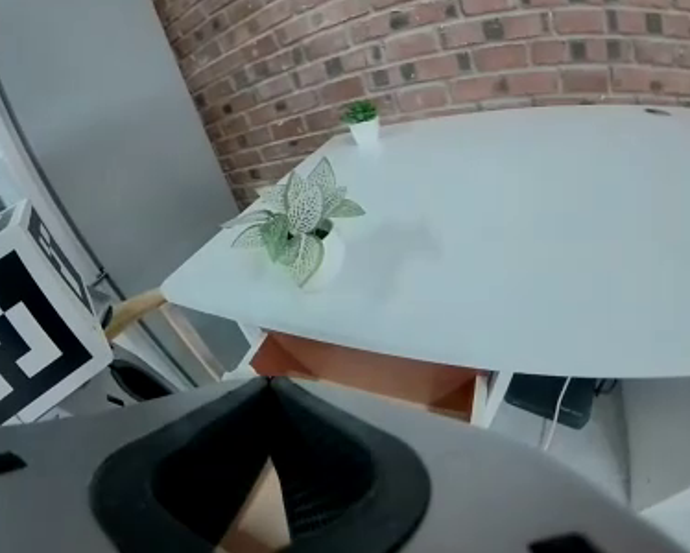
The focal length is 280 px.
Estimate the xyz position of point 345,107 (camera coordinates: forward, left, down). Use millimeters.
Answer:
(639, -19, -423)

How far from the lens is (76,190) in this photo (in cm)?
39.5

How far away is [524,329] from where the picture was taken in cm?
16.0

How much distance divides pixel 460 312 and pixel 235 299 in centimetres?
17.7

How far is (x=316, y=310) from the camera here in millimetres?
206

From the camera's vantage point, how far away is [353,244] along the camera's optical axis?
0.264 meters

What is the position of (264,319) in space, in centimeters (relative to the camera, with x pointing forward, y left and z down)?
(21.0, 6.1, 3.5)

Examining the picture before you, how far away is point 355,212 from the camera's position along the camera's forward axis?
0.180 m

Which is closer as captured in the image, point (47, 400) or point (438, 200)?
point (47, 400)

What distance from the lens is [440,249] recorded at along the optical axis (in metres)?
0.232

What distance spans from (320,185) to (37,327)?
171 millimetres

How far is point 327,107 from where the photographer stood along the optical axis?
0.650m

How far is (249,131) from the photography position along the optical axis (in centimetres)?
75.5

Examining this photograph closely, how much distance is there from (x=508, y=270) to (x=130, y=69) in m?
0.862

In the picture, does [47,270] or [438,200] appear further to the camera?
[438,200]

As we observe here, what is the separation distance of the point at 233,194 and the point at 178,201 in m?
0.308

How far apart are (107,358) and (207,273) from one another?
20.7 centimetres

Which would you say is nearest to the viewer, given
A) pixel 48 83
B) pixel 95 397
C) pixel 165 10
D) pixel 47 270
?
pixel 47 270

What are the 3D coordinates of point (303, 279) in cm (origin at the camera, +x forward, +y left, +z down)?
(16.7, 2.5, 0.2)

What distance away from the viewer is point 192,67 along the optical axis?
638 millimetres

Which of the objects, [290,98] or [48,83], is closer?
[48,83]

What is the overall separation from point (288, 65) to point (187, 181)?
0.435m

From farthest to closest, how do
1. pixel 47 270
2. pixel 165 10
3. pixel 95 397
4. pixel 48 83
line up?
pixel 165 10 → pixel 48 83 → pixel 95 397 → pixel 47 270
